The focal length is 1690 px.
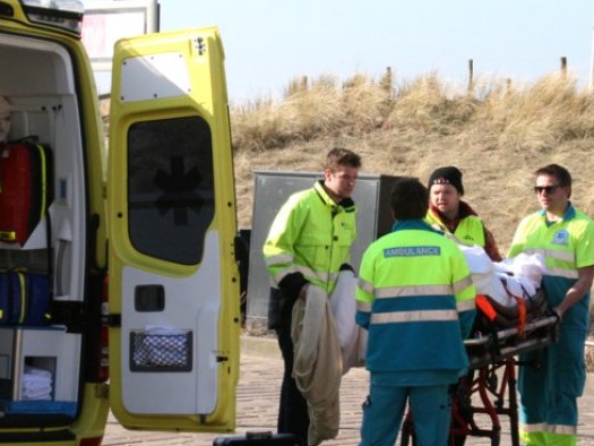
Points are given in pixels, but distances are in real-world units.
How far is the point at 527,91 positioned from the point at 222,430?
67.5 ft

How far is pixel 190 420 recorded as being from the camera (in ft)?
28.6

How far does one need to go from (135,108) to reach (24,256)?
47.2 inches

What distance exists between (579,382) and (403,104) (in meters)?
19.9

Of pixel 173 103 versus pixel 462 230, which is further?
pixel 462 230

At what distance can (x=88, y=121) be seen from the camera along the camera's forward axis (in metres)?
9.06

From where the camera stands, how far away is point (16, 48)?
906cm

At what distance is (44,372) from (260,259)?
1002cm

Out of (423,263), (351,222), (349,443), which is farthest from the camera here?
(349,443)

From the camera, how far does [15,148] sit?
30.3 feet

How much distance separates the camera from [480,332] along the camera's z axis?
9.23 metres

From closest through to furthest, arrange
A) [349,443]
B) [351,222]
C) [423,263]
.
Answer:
[423,263], [351,222], [349,443]

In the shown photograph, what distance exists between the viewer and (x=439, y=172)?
33.8 ft

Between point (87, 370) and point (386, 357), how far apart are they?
65.3 inches

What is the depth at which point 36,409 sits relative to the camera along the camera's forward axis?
347 inches

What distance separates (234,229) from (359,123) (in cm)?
2140

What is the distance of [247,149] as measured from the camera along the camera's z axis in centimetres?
2968

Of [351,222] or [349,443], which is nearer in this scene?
[351,222]

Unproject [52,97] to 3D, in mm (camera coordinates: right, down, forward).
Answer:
(-1334, -682, 9251)

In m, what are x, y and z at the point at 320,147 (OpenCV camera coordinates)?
(0.41, -1.29, 28.97)

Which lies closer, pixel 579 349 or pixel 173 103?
pixel 173 103

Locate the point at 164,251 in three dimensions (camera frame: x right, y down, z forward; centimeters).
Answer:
(-69, 15, 882)

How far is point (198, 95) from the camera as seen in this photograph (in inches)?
338
